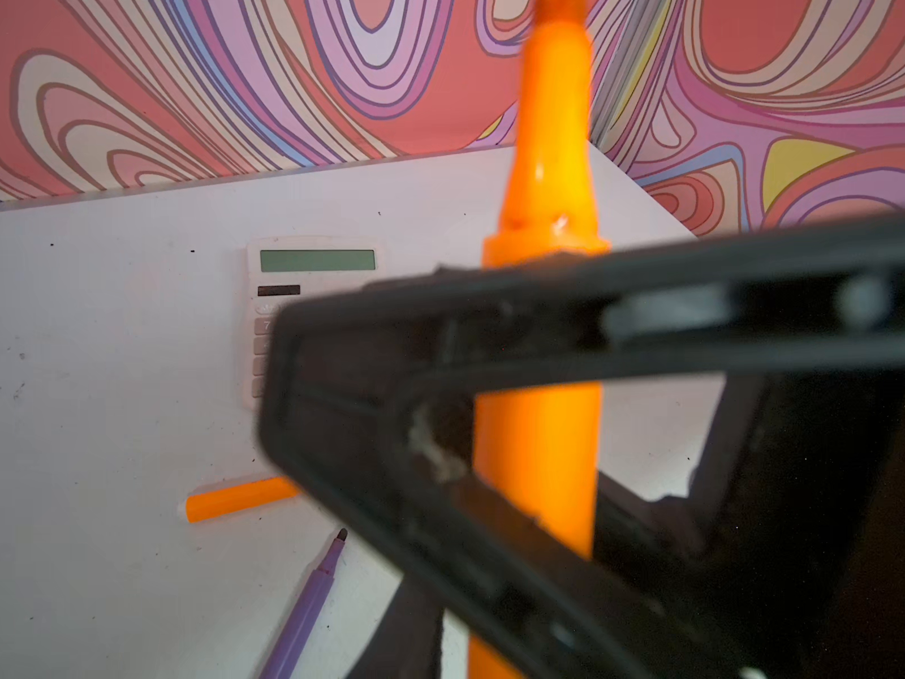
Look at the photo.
<question>If the gripper slid straight sideways into the calculator at x=299, y=267, which side of the calculator at x=299, y=267, as the camera sees it, would not take the hit, right or left?</question>
<answer>Left</answer>
<question>Would the purple pen at x=284, y=656 lead if the calculator at x=299, y=267 and the purple pen at x=284, y=656 got reeled in toward the camera together?</question>
<answer>Yes</answer>
<question>If you moved straight from the lens to each object at the same pace, which trip, to the purple pen at x=284, y=656 or the calculator at x=299, y=267, would be quicker?</question>
<answer>The purple pen</answer>
